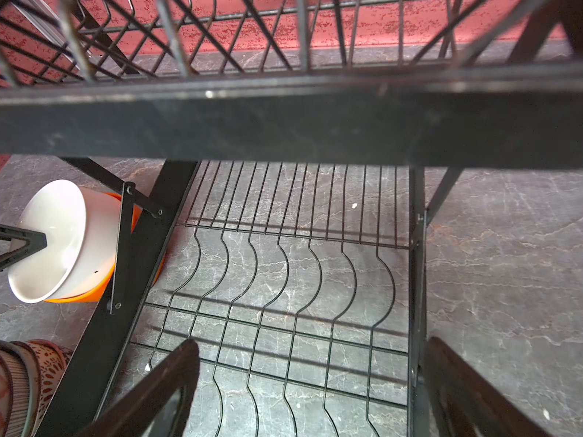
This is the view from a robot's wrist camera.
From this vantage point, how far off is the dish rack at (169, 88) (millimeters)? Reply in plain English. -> Roughly 43 mm from the viewpoint.
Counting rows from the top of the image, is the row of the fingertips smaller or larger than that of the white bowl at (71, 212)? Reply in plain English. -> The row number is larger for the fingertips.
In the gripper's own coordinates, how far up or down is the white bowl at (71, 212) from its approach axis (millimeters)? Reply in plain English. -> Go 25 mm down.
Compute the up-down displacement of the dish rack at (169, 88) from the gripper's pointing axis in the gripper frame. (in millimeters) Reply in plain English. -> Move 87 mm up.
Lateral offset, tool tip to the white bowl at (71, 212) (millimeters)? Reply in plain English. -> Maybe 249 mm left.
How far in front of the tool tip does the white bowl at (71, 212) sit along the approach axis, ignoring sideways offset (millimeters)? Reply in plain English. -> Looks like 166 mm.
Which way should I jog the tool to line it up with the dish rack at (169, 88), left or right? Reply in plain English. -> Left!
